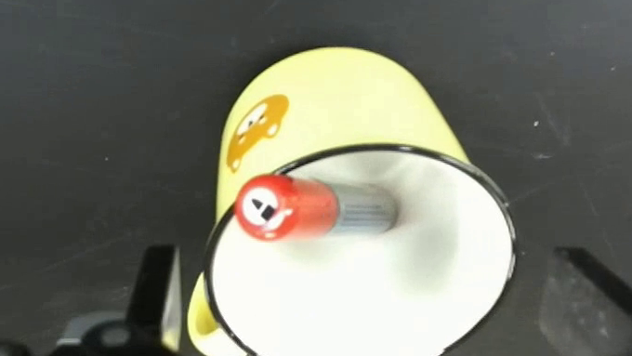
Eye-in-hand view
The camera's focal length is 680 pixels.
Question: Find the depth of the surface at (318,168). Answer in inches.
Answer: 7.5 inches

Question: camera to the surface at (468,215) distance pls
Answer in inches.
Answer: 8.1 inches

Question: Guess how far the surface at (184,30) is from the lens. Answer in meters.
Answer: 0.252 meters

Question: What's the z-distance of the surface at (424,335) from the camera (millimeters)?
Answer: 231 millimeters

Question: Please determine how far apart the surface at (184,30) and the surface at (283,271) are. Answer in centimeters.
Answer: 10.1 centimeters

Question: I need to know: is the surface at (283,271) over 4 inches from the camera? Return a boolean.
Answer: true

